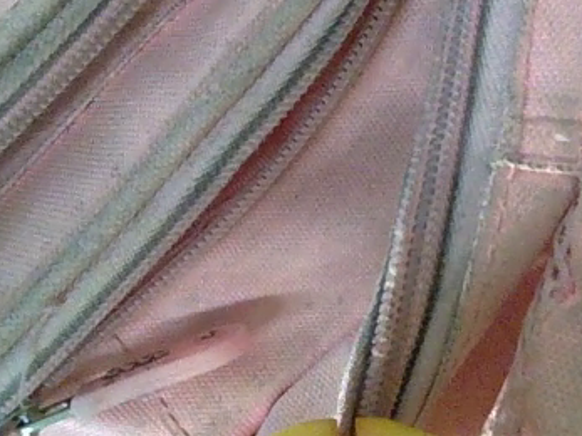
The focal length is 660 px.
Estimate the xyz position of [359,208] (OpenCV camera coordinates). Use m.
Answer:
(0.012, -0.002, 0.115)

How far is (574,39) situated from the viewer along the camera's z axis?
0.089 metres

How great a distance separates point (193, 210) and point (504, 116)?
0.053m

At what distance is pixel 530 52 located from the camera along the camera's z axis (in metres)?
0.089

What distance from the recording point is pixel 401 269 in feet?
0.301

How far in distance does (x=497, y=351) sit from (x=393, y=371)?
17mm

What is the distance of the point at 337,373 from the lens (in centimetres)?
11.5

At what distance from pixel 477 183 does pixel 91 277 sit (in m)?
0.067

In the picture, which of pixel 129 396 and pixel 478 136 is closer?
pixel 478 136

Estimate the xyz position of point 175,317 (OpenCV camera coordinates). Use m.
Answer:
(-0.020, 0.018, 0.118)

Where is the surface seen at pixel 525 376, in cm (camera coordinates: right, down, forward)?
(3.3, 2.2, 8.9)

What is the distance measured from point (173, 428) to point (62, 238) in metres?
0.039

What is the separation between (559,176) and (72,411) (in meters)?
0.089

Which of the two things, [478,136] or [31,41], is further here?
[31,41]

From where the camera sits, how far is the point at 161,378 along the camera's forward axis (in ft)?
0.378

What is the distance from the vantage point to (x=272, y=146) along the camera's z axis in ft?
0.369

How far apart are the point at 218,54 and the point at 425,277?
0.052 meters

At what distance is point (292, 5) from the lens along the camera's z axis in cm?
10.8

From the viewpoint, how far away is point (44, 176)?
0.402ft

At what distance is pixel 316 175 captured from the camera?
11.5 centimetres
